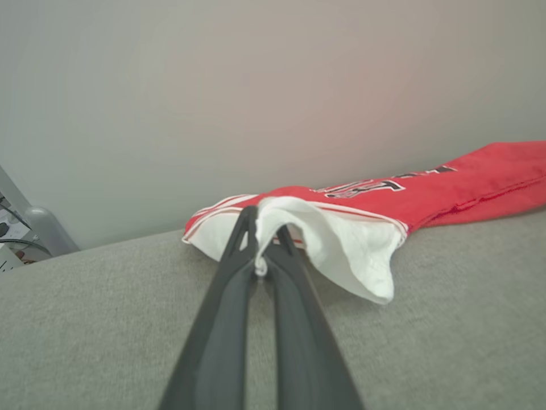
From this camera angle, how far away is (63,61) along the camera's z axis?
0.262 metres

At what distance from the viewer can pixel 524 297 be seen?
155 mm

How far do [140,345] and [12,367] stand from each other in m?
0.068

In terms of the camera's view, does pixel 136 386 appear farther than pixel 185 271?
No

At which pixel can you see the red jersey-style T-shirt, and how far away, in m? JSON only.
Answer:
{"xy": [454, 188], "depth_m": 0.219}

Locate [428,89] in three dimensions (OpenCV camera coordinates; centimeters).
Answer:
(21.2, -15.9, 38.8)

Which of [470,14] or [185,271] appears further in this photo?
[470,14]

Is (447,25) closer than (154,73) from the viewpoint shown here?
No

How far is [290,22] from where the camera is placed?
0.292 m

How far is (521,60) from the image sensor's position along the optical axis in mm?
390

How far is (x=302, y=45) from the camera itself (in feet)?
1.020

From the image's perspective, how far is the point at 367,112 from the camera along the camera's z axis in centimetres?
39.1

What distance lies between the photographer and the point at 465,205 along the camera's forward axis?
212mm

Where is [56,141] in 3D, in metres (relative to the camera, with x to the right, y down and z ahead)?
(-0.267, -0.079, 0.316)

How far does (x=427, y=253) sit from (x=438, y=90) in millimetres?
316

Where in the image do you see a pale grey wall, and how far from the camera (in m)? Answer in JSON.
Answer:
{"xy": [228, 85], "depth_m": 0.321}

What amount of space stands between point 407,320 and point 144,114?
0.329 meters

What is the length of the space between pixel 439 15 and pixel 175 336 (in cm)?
42.0

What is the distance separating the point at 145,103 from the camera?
0.313 m
